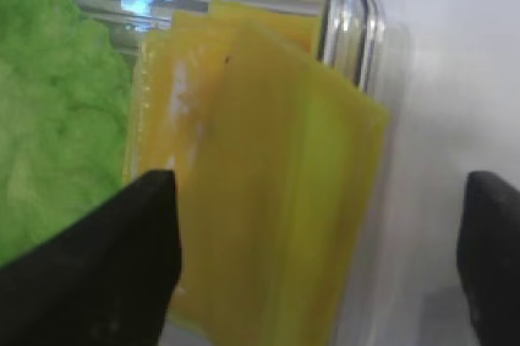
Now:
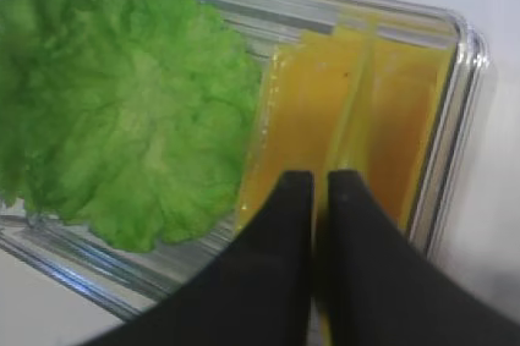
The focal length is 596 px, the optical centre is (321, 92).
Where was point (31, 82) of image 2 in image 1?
out of view
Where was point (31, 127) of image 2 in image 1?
out of view
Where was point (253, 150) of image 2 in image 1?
[129, 164]
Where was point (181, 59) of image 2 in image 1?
[39, 62]
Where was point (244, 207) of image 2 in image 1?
hidden
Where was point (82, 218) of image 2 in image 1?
out of view
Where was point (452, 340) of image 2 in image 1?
on the gripper
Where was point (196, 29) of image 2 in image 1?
[51, 24]
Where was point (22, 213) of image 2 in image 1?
out of view
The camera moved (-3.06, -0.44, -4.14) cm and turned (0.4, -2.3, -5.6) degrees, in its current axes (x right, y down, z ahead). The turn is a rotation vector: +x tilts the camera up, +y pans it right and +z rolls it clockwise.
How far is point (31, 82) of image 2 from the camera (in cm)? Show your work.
Same point in image 1: out of view, so can't triangulate
Depth by eye ≈ 25.1 cm
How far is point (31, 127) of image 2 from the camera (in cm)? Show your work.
Same point in image 1: out of view, so can't triangulate
Depth by eye ≈ 25.8 cm
